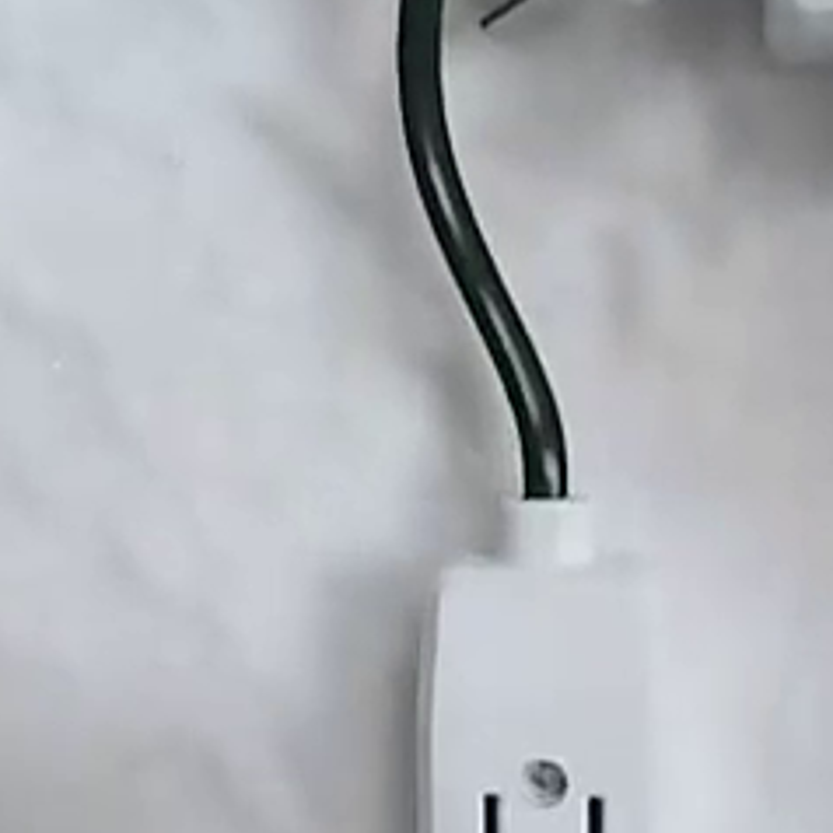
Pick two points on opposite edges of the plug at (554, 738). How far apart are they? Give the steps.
True size ≈ 2.6 cm
Endpoints: (424, 740), (655, 737)
Size in the image = sqrt((655 - 424)^2 + (740 - 737)^2) = 231 px
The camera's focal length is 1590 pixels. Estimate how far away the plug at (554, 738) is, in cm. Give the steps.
Distance from the camera = focal length * true size / size in the image = 1590 * 2.6 / 231 = 17.9 cm
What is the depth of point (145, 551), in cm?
19.1
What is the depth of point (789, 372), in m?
0.178
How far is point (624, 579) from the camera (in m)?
0.180
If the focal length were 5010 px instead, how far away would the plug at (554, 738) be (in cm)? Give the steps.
Distance from the camera = focal length * true size / size in the image = 5010 * 2.6 / 231 = 56.4 cm
